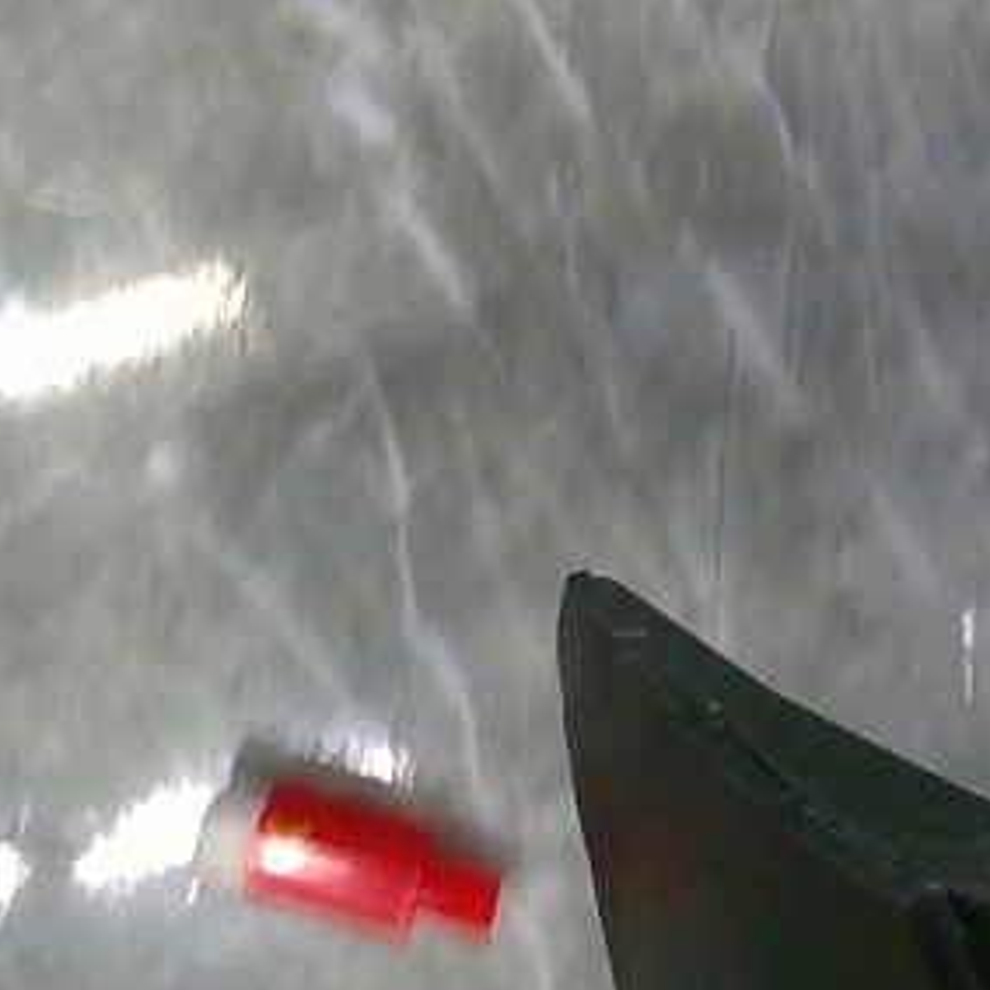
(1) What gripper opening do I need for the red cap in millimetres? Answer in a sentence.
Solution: The red cap is approximately 17mm in width.
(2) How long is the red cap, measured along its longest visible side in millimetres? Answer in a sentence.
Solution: Taking its longest dimension, the red cap measures about 42mm.
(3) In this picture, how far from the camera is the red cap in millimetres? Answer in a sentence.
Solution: Measured from the camera, the red cap is 185mm away.
